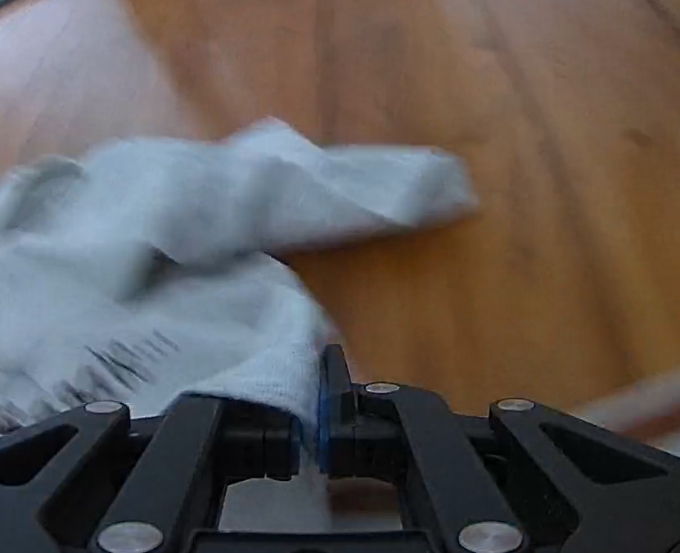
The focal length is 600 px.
The spot at (302, 13) is how far from the camera? 0.57 m
Quick one: the spot at (470, 394) nearer the lens than the spot at (632, 79)? yes
farther from camera: the spot at (536, 188) or the spot at (226, 103)? the spot at (226, 103)
Under 0.8 m from the camera, the spot at (564, 81)? yes
What's the depth of the spot at (366, 251) in this frame? 0.33 m
What's the as-the-crow-flies distance from the spot at (632, 79) to the spot at (366, 251)? 0.21 m
How far from the spot at (536, 188) is the spot at (470, 394)? 0.13 m
